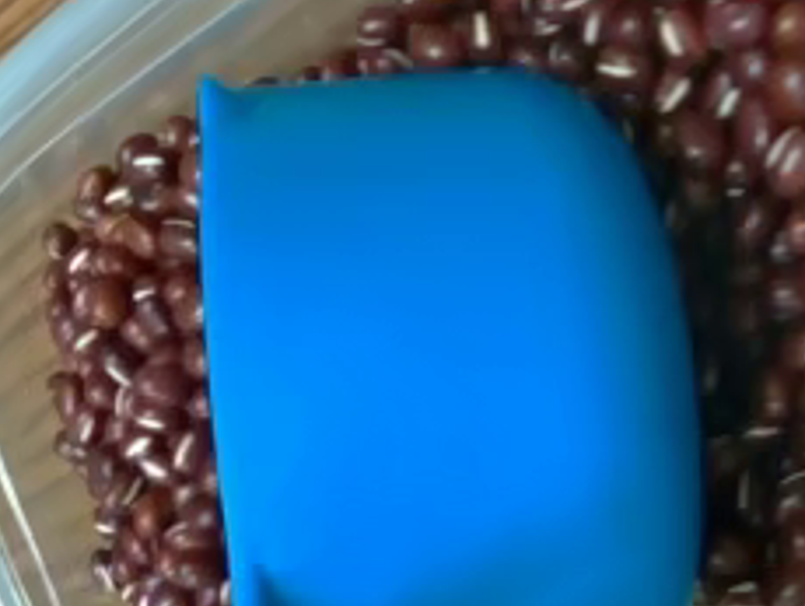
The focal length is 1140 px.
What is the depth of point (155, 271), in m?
0.18
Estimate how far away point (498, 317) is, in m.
0.11
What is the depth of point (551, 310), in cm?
11.5
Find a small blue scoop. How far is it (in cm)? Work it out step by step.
Pixel: (453, 397)
Edges: (217, 423), (691, 385)
Size in pixels = √((691 - 217)² + (423 - 385)²) = 476 px
Actual size ≈ 5.0 cm
Depth = focal length · actual size / size in pixels = 1140 · 5.0 / 476 = 12.0 cm
